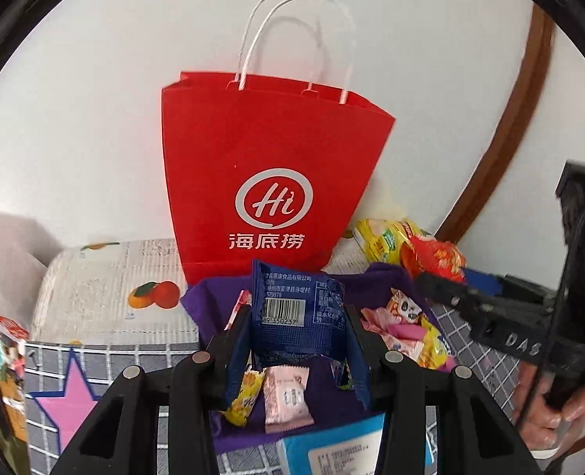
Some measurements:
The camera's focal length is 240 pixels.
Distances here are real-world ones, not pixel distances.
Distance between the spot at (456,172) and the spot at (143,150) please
about 66.0 centimetres
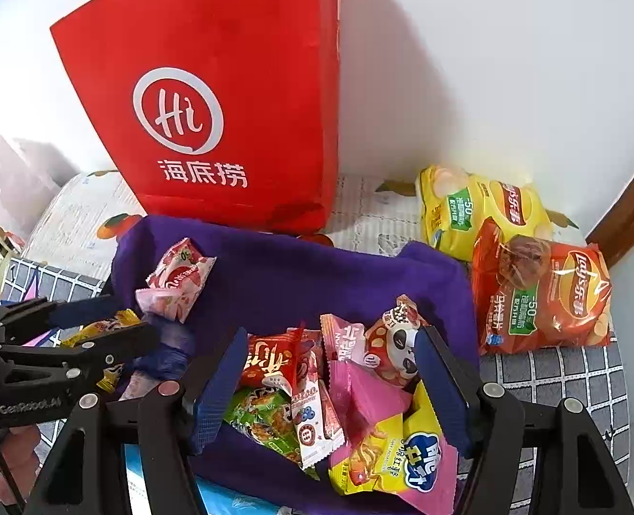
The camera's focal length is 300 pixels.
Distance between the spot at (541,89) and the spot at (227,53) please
about 30.9 centimetres
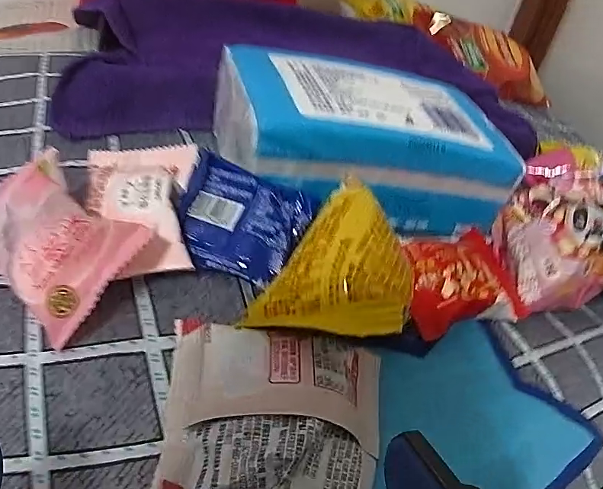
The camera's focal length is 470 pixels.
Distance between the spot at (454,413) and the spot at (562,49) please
about 77.2 centimetres
